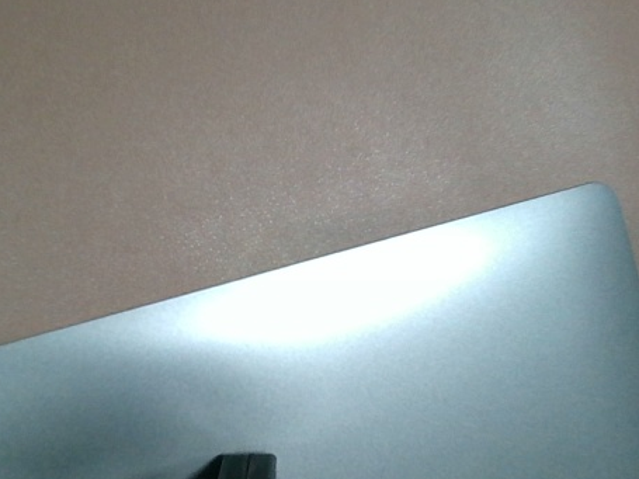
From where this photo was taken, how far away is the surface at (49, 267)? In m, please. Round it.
About 0.16 meters.
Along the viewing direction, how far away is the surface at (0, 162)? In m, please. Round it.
About 0.16 meters.
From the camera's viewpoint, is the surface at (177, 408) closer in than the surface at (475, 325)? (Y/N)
Y.
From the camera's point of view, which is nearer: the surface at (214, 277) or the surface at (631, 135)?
The surface at (214, 277).
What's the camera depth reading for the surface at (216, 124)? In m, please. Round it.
About 0.18 meters.
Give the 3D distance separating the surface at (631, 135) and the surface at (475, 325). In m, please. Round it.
About 0.10 meters.
